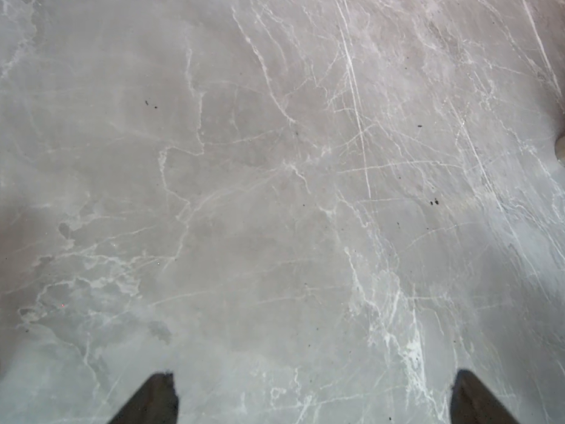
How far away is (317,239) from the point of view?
9.59 inches

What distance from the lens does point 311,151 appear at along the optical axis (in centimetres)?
25.5

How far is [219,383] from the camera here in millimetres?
213

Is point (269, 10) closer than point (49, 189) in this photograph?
No

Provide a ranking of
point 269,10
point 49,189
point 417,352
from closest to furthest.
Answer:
point 49,189 → point 417,352 → point 269,10

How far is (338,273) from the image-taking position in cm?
24.3

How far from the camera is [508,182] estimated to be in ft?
0.973

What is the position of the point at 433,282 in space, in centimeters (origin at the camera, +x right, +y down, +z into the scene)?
(9.7, 4.1, 25.9)

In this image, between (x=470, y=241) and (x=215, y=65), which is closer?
(x=215, y=65)

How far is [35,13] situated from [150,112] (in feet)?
0.264

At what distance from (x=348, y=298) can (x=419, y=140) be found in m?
0.118

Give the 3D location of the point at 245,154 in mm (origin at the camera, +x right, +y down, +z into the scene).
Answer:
(-22, -33, 242)

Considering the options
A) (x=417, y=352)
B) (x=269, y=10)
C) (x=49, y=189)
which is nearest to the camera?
(x=49, y=189)

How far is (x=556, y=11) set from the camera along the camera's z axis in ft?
1.207

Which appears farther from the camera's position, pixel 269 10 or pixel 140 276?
pixel 269 10

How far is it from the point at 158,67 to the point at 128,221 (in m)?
0.087

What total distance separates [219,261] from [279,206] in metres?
0.045

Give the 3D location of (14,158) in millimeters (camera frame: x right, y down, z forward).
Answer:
(-130, -26, 209)

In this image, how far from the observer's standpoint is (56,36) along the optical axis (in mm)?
227

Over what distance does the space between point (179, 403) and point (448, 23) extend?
1.039 feet

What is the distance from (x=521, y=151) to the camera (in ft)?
1.012

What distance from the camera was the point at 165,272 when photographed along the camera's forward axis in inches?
8.54

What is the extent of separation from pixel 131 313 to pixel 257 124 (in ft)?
0.387
